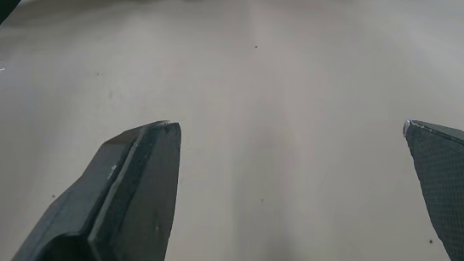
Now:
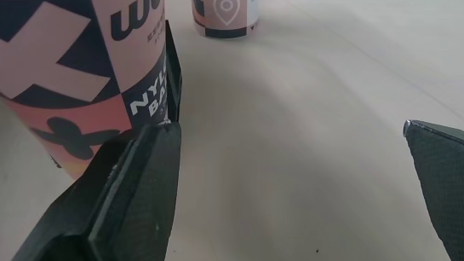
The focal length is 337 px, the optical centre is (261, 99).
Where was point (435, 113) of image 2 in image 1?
out of view
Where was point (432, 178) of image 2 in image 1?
on the gripper
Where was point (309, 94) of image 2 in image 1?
[416, 63]
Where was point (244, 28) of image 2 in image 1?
out of view
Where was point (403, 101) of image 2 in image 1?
out of view
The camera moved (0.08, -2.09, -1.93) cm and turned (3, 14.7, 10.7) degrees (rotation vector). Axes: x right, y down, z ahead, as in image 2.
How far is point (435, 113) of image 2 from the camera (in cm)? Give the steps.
Match in image 1: out of view, so can't triangulate
Estimated depth ≈ 24.3 cm
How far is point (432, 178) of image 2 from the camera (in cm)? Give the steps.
Match in image 1: it moves with the camera, so can't triangulate
Estimated depth ≈ 8.8 cm
